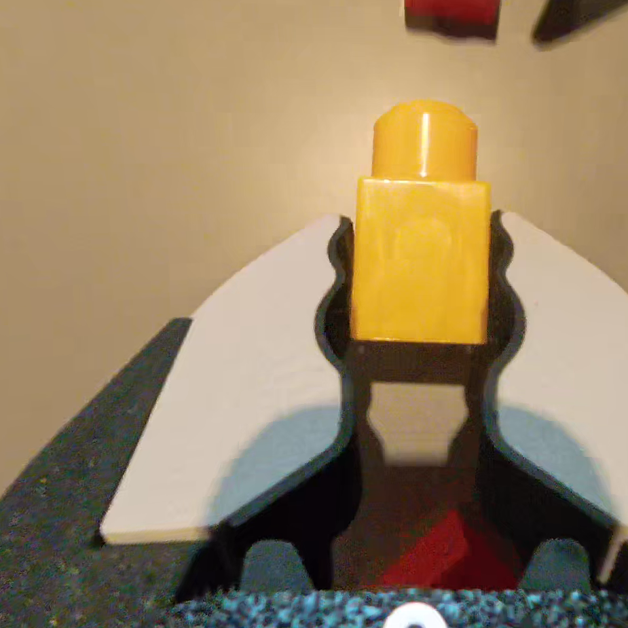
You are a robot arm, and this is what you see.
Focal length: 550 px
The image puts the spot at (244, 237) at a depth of eighteen centimetres.
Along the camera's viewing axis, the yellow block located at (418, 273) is twelve centimetres out.
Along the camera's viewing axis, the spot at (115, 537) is seven centimetres out.
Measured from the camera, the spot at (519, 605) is five centimetres away.
